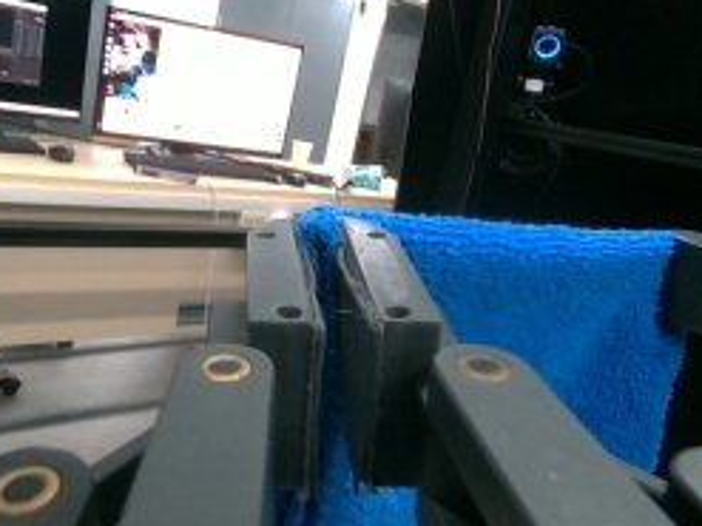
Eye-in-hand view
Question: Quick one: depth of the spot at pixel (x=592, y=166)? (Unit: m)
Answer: 1.541

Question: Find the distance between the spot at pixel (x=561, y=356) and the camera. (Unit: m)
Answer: 0.181

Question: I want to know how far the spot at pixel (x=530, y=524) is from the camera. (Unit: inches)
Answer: 2.1

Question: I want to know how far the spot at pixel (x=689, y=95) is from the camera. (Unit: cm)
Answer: 139.4

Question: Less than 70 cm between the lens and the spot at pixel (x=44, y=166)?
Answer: no

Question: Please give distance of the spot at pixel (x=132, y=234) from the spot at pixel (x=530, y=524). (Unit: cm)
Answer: 112.9

